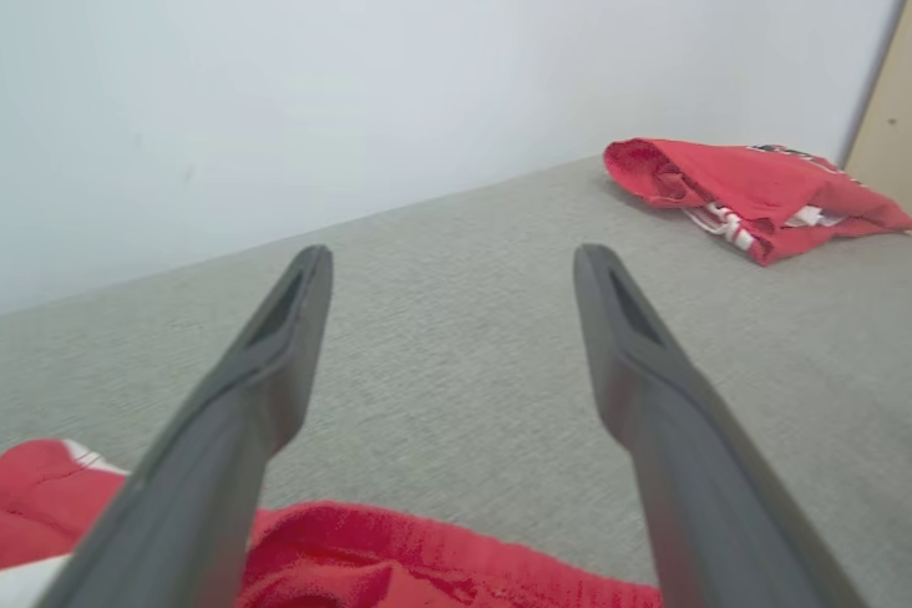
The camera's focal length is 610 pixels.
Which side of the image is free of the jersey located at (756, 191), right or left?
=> left
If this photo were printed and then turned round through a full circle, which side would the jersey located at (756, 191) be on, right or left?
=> right
